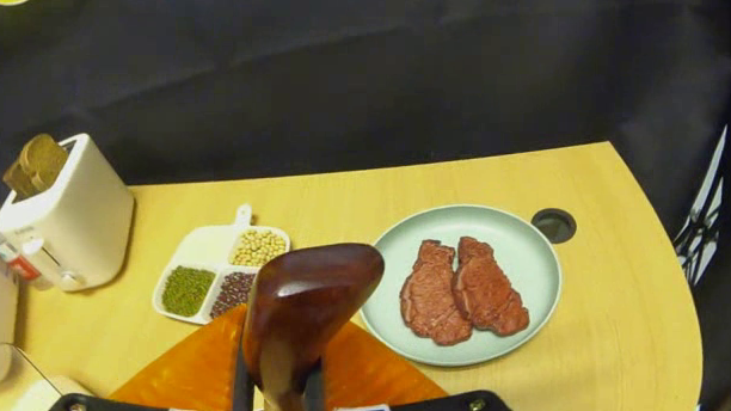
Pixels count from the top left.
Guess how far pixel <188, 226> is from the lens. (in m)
0.513 m

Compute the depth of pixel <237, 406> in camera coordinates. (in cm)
8.3 cm

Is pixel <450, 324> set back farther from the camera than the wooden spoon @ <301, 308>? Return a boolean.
true

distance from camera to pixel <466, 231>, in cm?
41.6 cm

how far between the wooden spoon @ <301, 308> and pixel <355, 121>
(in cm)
53.6 cm

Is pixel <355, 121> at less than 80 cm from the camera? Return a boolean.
true

